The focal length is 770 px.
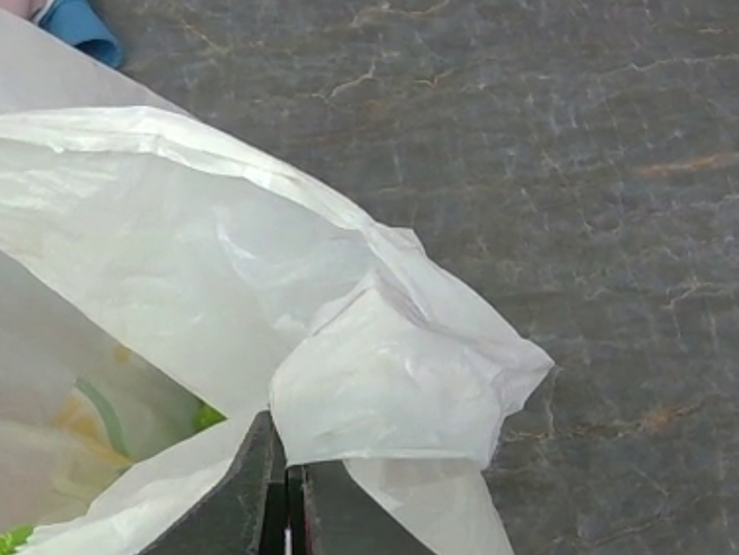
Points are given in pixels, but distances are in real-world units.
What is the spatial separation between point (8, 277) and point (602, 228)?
364 millimetres

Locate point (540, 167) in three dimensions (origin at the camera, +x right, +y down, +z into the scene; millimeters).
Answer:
(114, -73, 535)

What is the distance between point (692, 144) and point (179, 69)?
1.224 feet

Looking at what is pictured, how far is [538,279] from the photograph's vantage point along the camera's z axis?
501 millimetres

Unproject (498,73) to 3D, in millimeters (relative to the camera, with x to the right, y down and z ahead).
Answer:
(92, -146, 570)

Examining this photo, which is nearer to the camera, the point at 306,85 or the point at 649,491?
the point at 649,491

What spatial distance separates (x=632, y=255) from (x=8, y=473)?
1.266ft

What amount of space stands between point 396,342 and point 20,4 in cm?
52.1

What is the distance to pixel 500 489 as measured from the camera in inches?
17.60

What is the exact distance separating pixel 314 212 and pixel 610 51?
0.42 metres

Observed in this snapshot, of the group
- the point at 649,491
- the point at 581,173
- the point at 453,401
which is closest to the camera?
the point at 453,401

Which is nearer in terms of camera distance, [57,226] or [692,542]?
[57,226]

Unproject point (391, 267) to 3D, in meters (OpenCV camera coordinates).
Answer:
(0.005, -0.002, 0.191)

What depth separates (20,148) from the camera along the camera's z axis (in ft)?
0.77

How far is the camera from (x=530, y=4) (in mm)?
594

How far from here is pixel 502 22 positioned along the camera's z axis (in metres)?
0.59

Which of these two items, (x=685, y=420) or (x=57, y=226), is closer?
(x=57, y=226)

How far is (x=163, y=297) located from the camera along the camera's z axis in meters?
0.28

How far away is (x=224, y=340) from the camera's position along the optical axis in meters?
0.28

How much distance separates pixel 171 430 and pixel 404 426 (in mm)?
278

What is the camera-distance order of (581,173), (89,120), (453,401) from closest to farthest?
(453,401) < (89,120) < (581,173)

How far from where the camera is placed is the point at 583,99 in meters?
0.56

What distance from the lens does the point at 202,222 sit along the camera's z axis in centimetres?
24.6
